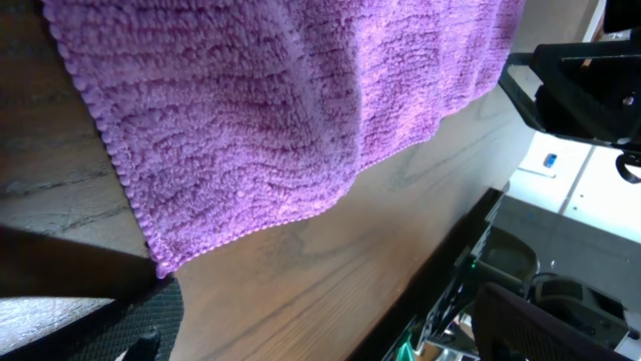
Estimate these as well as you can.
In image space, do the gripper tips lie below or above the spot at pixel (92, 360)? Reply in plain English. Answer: In the image, the gripper tips are above the spot at pixel (92, 360).
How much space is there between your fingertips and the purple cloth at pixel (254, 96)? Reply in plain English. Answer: About 5.9 cm straight-line.
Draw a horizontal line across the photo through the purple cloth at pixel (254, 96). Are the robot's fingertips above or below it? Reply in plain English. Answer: In the photo, the robot's fingertips are below the purple cloth at pixel (254, 96).
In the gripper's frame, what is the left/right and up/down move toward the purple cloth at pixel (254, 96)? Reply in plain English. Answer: It's 1.6 cm left and 5.5 cm up.
